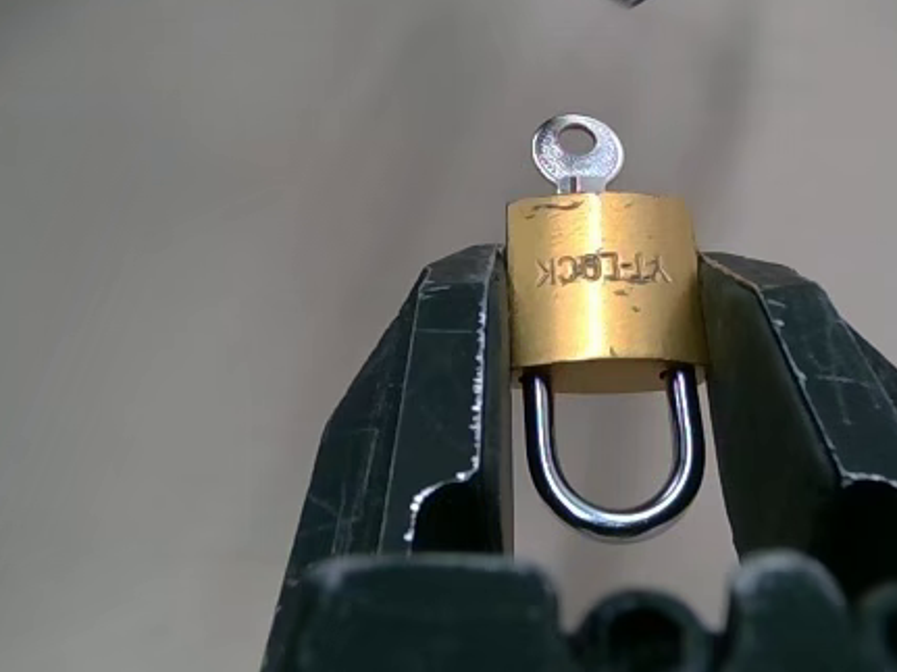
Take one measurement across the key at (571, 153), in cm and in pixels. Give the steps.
Actual size ≈ 1.3 cm
Endpoints: (531, 153), (623, 153)
Size in the image = 623 − 531 = 92 px
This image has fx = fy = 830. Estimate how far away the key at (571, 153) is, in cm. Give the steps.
Distance = focal length × actual size / size in the image = 830 × 1.3 / 92 = 11.7 cm
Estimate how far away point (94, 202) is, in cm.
22.2
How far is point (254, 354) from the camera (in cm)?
20.2
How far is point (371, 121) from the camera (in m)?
0.250
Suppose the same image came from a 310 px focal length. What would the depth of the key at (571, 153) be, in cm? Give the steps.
Distance = focal length × actual size / size in the image = 310 × 1.3 / 92 = 4.4 cm
